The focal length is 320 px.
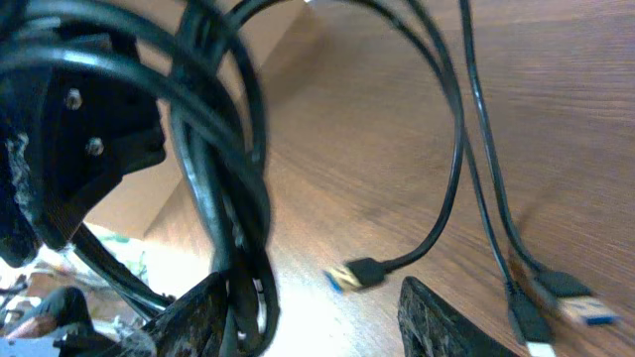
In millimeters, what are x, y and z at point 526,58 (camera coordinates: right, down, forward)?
(218, -123, 328)

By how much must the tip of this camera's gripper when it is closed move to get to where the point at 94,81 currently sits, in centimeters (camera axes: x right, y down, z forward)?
(-9.8, -7.7, 4.7)

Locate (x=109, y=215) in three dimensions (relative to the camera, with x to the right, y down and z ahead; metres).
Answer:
(-0.523, 0.098, 0.815)

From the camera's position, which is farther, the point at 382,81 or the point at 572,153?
the point at 382,81

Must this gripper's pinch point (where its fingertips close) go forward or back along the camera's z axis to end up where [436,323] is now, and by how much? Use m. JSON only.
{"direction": "back", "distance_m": 0.028}

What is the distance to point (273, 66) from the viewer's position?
2.723ft

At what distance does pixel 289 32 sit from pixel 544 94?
0.734m

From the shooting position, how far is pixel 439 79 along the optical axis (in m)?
0.398

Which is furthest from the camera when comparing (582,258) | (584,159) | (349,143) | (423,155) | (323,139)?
(323,139)

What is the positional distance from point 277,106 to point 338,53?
0.561 ft

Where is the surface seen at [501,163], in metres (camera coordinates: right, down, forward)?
(0.170, -0.013, 0.291)

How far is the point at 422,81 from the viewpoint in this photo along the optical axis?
1.376 feet

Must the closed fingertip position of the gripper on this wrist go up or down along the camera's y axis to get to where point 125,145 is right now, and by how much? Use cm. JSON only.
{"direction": "up", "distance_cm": 5.0}

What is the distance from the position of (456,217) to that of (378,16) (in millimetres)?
443

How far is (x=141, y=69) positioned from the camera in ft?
0.239

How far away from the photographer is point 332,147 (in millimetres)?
481

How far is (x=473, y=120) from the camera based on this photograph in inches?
13.20

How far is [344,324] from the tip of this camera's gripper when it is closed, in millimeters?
252

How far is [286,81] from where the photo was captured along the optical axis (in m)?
0.725

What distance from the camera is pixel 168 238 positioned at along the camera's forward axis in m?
0.741

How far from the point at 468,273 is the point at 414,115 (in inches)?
8.08

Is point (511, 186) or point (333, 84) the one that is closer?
point (511, 186)

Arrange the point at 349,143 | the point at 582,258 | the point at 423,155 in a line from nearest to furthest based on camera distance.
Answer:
1. the point at 582,258
2. the point at 423,155
3. the point at 349,143

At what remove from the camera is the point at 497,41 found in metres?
0.365

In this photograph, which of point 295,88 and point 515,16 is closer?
point 515,16

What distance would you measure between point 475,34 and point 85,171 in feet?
1.417

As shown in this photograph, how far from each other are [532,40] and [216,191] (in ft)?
1.265
